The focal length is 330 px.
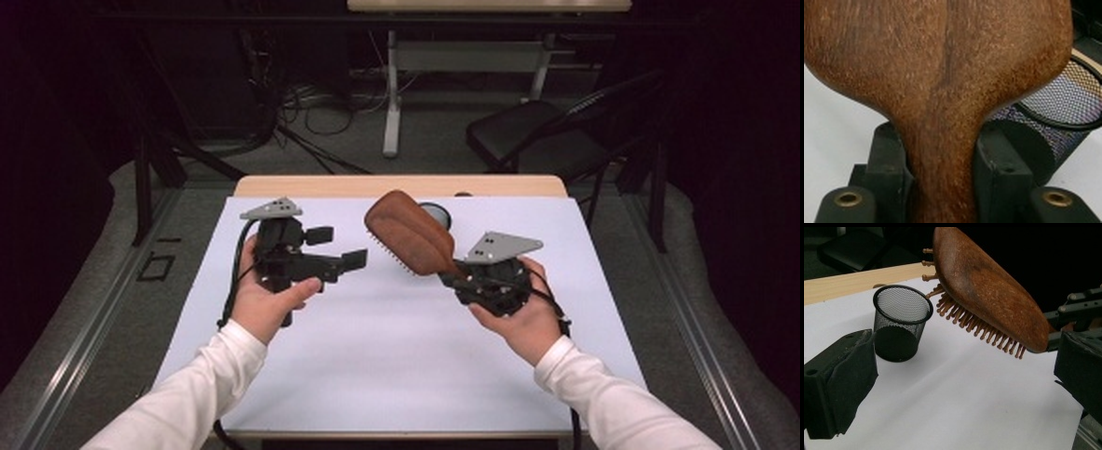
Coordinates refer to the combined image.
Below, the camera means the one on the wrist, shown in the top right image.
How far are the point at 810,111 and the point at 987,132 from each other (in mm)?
268

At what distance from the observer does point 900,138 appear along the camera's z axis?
8.8cm

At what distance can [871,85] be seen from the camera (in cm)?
8.7

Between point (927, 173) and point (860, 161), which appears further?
point (860, 161)

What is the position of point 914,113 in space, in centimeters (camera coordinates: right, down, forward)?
(-1.0, 0.0, 8.7)

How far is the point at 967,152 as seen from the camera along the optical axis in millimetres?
86

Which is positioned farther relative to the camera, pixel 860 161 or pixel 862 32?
pixel 860 161

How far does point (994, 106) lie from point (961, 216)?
0.030 m

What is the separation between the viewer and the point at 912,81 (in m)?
0.088

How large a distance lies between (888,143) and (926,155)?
1.1 centimetres

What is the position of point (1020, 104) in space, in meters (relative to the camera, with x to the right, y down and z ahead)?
(0.046, -0.005, 0.241)

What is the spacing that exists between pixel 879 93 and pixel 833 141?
23.1 centimetres

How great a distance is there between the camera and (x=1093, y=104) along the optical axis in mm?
276

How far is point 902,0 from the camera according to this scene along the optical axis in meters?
0.087

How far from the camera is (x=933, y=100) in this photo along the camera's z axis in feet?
0.288

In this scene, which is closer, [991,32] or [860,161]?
[991,32]

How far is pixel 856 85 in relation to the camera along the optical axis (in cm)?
8.6
